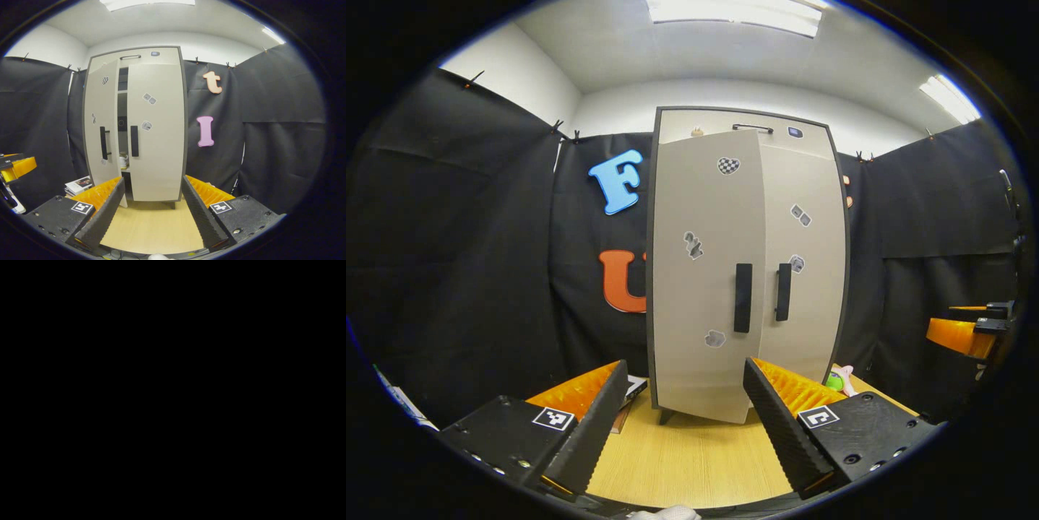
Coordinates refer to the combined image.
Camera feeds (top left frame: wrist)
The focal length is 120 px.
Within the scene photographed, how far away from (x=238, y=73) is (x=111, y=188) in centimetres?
144.6

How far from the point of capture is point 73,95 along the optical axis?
833mm

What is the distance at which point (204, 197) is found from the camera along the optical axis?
98mm

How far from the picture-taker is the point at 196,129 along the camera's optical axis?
107.1cm

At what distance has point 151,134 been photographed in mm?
482

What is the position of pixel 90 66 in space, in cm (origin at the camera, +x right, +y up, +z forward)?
(-44.1, 42.2, 45.3)

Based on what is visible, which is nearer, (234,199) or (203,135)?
(234,199)

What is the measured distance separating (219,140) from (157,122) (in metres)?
0.813

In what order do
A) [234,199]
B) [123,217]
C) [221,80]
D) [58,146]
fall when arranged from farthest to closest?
[221,80]
[58,146]
[123,217]
[234,199]

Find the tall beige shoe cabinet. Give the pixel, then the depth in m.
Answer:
[157,145], 0.492 m

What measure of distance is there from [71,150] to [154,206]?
102.2 cm

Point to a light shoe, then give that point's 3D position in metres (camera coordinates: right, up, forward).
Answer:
[123,160], at (-0.247, -0.173, 0.540)

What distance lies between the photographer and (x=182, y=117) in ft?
1.679

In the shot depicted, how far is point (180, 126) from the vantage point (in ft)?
1.680

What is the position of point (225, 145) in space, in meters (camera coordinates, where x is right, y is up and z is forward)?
(0.530, -0.172, 1.089)

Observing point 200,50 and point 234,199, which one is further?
point 200,50

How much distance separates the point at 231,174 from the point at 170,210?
2.834ft

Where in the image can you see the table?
[153, 225]

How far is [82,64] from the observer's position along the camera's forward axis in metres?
0.933

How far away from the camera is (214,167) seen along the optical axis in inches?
43.23
